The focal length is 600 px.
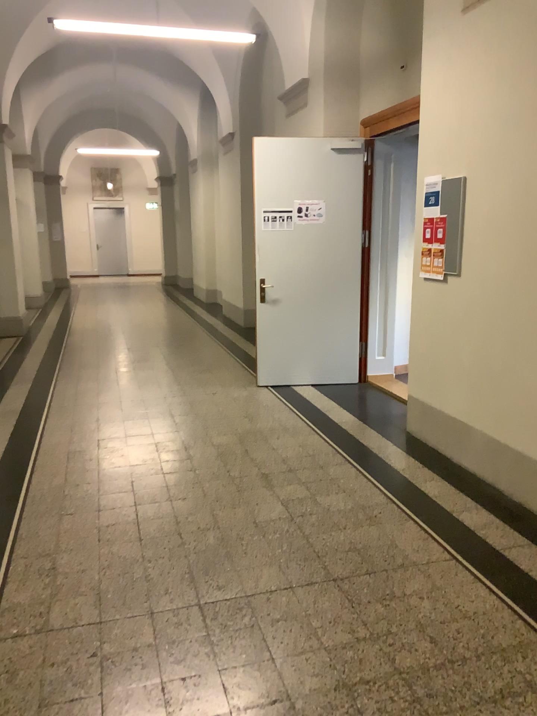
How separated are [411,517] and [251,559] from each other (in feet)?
3.08

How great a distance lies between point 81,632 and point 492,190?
120 inches

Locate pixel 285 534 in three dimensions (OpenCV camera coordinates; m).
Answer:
(0.09, 0.94, 3.05)

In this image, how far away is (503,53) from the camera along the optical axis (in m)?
3.23

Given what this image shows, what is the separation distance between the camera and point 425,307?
4.13 m

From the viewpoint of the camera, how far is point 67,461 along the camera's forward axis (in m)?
4.00

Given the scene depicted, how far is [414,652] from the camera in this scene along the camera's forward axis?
2.18m

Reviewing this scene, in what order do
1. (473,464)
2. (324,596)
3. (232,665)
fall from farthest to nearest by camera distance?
(473,464)
(324,596)
(232,665)

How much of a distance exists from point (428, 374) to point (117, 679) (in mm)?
2870

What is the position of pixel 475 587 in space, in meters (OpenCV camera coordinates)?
(0.90, 1.02, 2.57)

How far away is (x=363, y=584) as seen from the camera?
102 inches

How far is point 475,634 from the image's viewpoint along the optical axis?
89.4 inches

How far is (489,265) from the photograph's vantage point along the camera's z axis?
11.4 feet

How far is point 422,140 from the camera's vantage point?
13.2 ft

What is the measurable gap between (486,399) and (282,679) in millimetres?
2173

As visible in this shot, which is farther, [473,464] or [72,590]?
[473,464]

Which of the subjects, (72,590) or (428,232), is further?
(428,232)

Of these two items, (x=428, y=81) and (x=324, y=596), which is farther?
(x=428, y=81)

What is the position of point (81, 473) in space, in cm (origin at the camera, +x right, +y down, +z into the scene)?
(-119, 79, 382)

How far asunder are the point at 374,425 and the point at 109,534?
91.8 inches

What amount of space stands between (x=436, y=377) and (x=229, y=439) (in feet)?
5.11

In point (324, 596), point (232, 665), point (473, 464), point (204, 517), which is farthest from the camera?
point (473, 464)

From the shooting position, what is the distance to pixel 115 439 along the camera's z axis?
4410 millimetres
